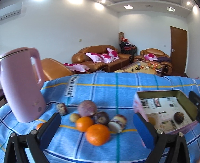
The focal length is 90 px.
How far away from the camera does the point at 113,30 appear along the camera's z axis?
3493 millimetres

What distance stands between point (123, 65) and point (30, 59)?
8.769 ft

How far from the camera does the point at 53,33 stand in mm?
1722

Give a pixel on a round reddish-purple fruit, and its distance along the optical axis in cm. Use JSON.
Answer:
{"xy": [87, 108], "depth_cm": 19.4}

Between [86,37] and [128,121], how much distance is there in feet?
9.293

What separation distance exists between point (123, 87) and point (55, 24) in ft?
7.750

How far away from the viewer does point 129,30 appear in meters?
3.616

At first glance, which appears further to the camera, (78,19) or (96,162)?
(78,19)

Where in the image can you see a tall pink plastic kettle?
(19, 84)

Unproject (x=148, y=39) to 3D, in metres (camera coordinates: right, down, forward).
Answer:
(2.218, -1.976, 3.215)

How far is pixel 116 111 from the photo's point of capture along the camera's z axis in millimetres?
225

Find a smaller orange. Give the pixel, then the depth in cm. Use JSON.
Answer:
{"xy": [84, 123], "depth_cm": 16.3}

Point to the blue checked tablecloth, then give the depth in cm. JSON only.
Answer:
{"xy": [106, 90], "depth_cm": 27.8}

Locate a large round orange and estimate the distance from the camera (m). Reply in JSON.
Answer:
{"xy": [98, 134], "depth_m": 0.134}

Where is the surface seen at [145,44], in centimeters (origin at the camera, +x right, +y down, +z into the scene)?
(211.1, -173.0, 340.1)

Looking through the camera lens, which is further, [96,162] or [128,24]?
[128,24]

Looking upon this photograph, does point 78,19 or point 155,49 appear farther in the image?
point 155,49

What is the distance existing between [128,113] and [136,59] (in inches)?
127.74

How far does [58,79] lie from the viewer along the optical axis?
0.322 meters

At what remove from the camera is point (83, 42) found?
8.203 feet

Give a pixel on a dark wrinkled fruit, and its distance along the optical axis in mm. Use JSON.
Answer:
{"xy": [101, 117], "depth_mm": 182}

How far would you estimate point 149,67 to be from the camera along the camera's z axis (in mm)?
1669

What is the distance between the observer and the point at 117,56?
293.7cm
